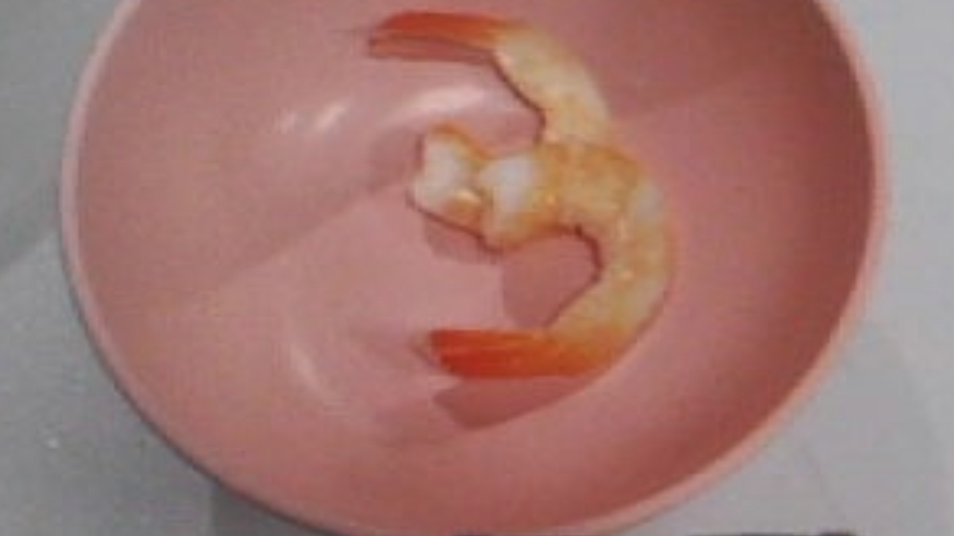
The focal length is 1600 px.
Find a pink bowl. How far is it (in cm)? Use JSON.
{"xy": [263, 279], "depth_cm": 30.5}
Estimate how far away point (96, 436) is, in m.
0.304
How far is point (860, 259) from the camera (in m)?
0.269
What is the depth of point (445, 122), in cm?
32.5
